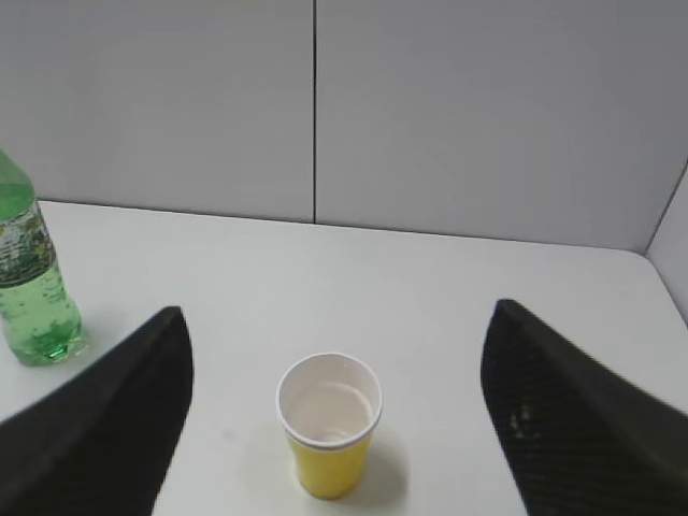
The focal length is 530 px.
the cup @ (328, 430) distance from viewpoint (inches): 15.9
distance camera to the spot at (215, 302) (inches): 20.7
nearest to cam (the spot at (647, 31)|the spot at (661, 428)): spot at (661, 428)
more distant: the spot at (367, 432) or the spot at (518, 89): spot at (518, 89)
